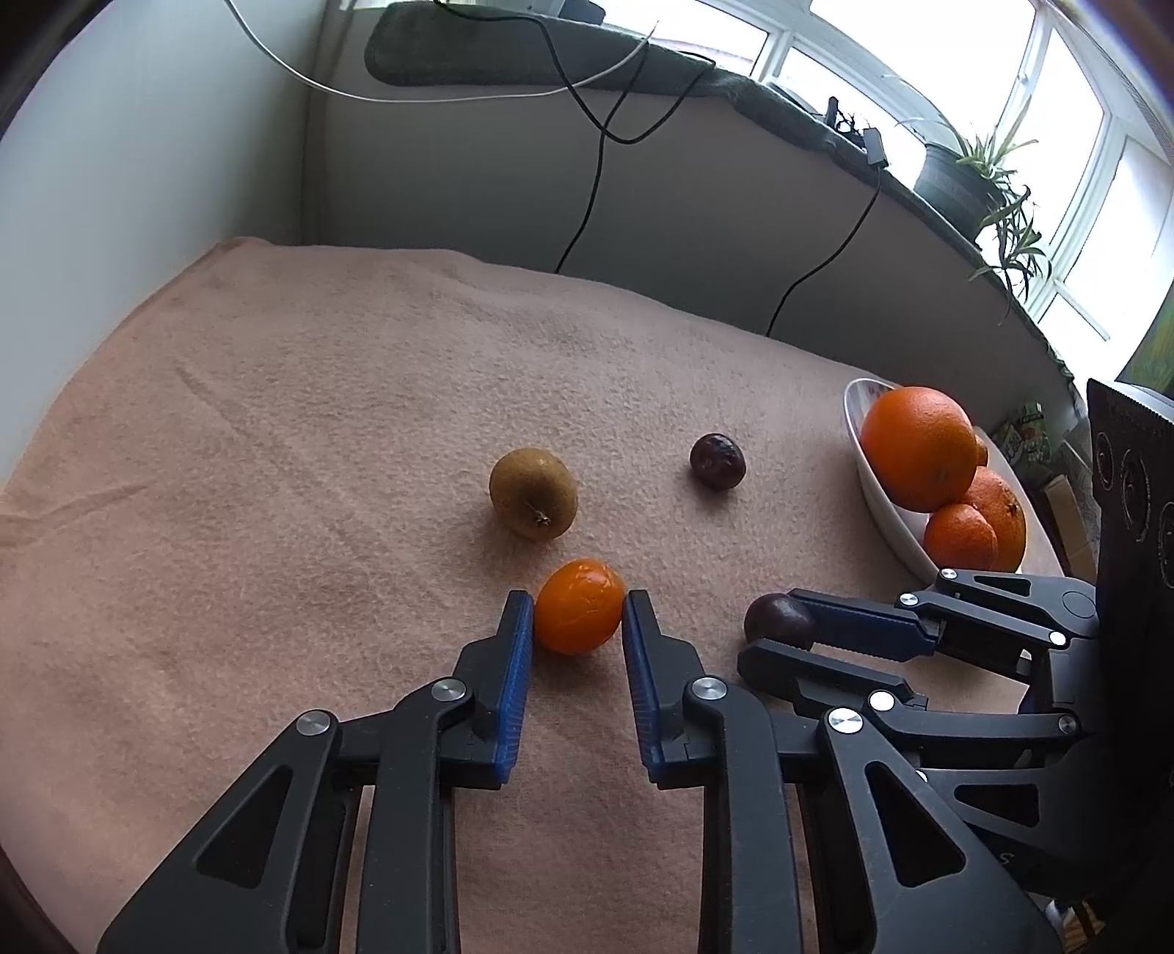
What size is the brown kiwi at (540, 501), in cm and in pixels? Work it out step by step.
Real size ≈ 2.9 cm
Edges: (503, 457), (564, 530)
Apparent size = √((564 - 503)² + (530 - 457)²) = 95 px
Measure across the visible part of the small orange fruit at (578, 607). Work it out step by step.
Real size ≈ 2.7 cm
Edges: (572, 654), (585, 559)
Apparent size = √((585 - 572)² + (654 - 559)²) = 96 px
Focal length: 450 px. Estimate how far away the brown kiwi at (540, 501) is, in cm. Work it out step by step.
Depth = focal length · real size / apparent size = 450 · 2.9 / 95 = 13.7 cm
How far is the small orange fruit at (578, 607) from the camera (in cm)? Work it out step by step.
Depth = focal length · real size / apparent size = 450 · 2.7 / 96 = 12.7 cm
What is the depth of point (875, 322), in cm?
45.0
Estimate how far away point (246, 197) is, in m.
0.217
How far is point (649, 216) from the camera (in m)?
0.355
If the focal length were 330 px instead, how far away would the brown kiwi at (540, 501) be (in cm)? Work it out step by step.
Depth = focal length · real size / apparent size = 330 · 2.9 / 95 = 10.1 cm
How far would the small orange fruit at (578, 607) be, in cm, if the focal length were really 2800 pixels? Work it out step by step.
Depth = focal length · real size / apparent size = 2800 · 2.7 / 96 = 78.8 cm
